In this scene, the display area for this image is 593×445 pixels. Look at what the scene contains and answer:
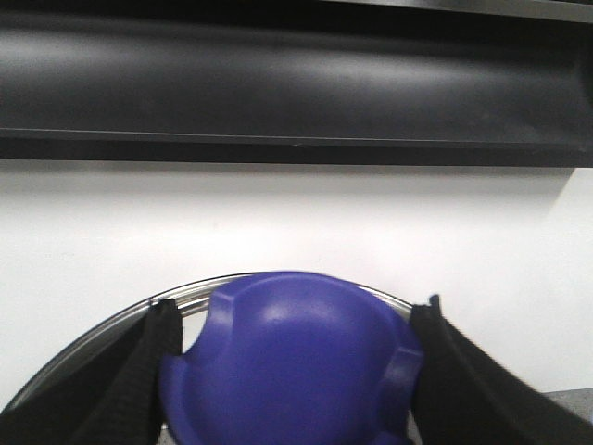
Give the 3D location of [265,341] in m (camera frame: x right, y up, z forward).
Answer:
(-0.008, -0.033, 0.111)

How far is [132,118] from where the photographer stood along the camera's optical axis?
0.332m

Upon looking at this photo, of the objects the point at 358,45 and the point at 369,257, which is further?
the point at 369,257

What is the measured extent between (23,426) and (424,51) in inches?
15.35

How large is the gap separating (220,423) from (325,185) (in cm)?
34.9

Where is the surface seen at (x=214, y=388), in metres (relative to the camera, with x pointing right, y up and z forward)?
(-0.018, -0.040, 0.101)

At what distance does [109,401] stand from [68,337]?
41.4 cm

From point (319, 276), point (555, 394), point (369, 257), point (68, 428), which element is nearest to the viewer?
point (68, 428)

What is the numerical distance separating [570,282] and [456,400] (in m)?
0.521

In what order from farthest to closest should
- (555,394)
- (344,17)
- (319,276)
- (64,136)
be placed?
(555,394) > (344,17) > (64,136) > (319,276)

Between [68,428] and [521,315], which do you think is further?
[521,315]

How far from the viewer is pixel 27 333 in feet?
1.392

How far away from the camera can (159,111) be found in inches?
13.27

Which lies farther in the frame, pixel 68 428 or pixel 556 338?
pixel 556 338

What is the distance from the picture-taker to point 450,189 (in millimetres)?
464

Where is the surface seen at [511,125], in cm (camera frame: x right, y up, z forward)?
(18.7, 6.8, 40.1)

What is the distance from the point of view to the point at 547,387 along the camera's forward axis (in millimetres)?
567

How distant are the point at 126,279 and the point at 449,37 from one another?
35.9 centimetres

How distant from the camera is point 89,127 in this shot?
12.80 inches

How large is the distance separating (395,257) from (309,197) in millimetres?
114

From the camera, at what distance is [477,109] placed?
1.300 ft

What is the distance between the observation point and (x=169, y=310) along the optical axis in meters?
0.106

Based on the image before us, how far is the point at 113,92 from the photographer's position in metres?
0.332
